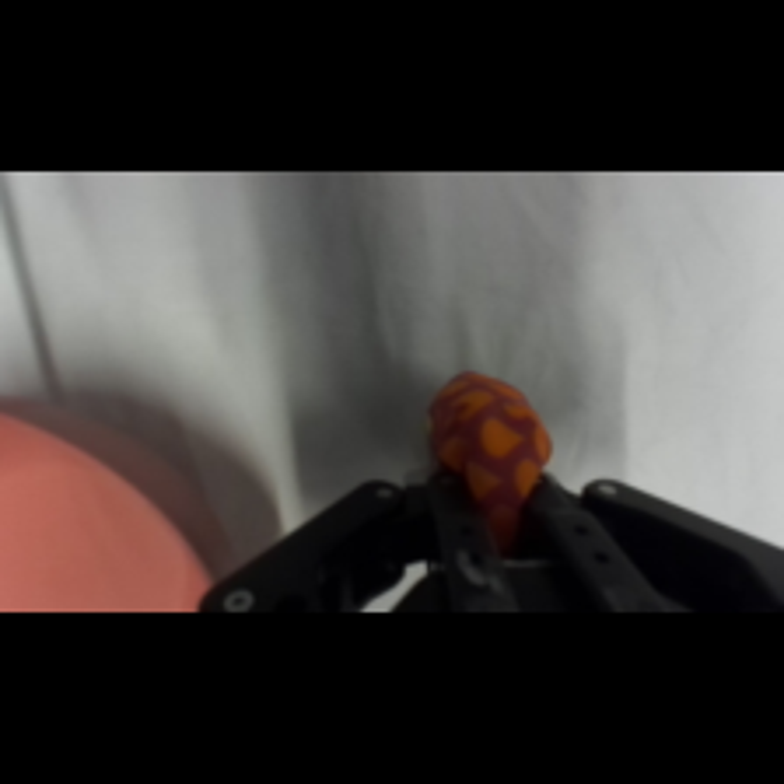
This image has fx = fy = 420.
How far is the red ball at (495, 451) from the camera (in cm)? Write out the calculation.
Real size: about 2.8 cm
Opposite edges: (459, 478), (537, 420)
Apparent size = sqrt((537 - 459)^2 + (478 - 420)^2) = 97 px
Depth = focal length * real size / apparent size = 420 * 2.8 / 97 = 12.1 cm
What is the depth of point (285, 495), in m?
0.17
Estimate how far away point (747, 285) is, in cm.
16.4
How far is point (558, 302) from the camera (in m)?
0.16
